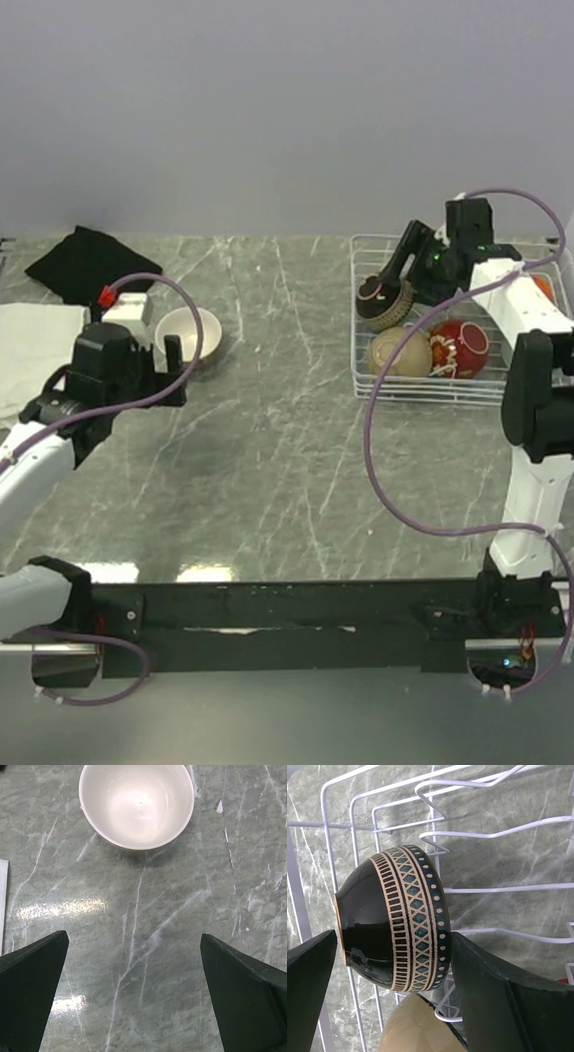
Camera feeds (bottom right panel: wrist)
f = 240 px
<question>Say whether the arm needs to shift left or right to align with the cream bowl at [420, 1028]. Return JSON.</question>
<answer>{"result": "right"}</answer>
